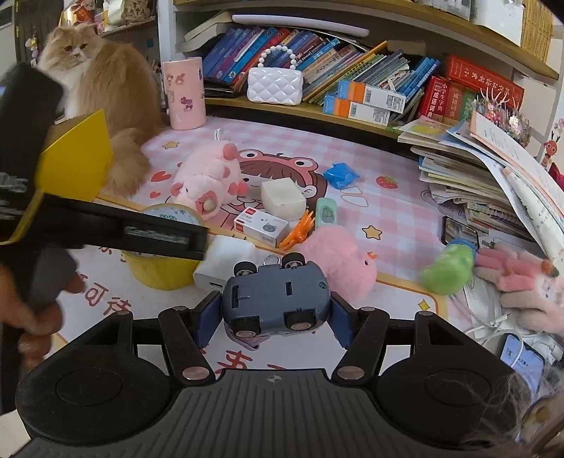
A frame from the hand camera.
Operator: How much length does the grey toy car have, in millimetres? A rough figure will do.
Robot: 52 mm
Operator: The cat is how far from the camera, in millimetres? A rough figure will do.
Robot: 399 mm
